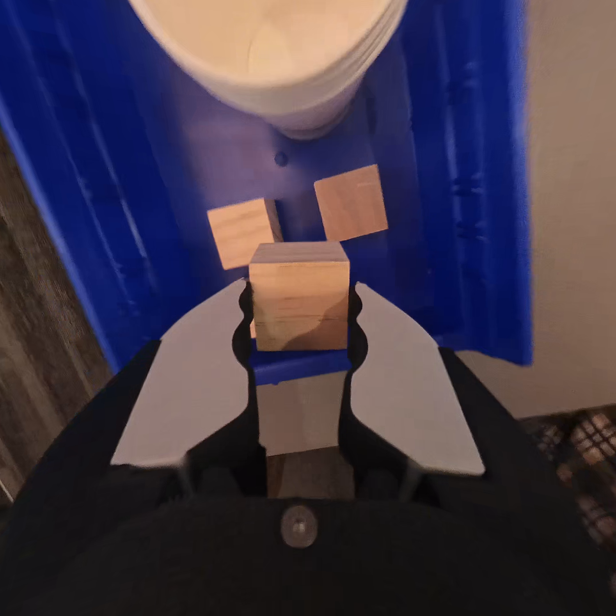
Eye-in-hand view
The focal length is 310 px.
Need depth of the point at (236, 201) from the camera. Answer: approximately 23.6 centimeters
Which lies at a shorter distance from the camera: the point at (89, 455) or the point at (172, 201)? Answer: the point at (89, 455)
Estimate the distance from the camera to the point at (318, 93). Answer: approximately 10.9 centimeters
